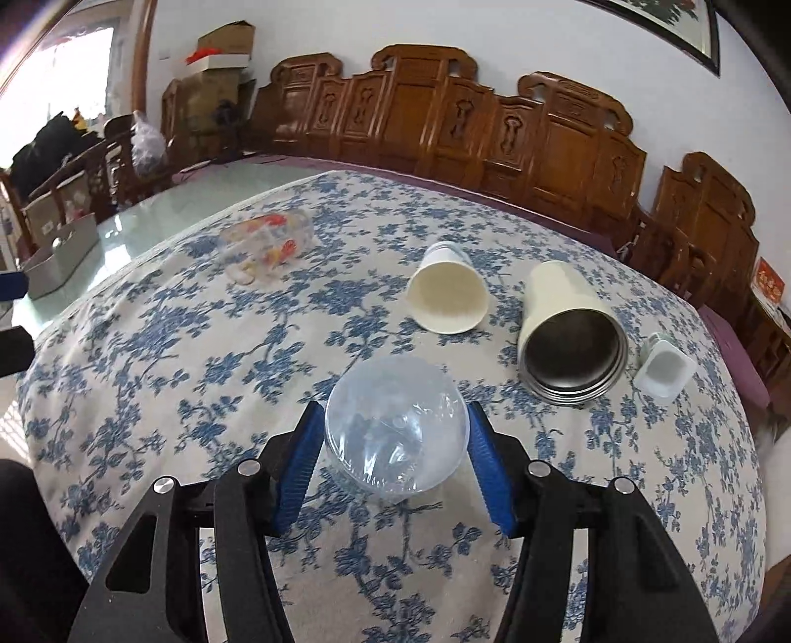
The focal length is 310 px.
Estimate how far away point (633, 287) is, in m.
0.443
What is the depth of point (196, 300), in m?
0.267
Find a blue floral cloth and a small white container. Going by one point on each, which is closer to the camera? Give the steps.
Blue floral cloth: at (177, 367), depth ≈ 20.4 cm
Small white container: at (446, 293), depth ≈ 25.6 cm
Depths: 20.4 < 25.6
Answer: blue floral cloth
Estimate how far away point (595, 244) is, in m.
0.904
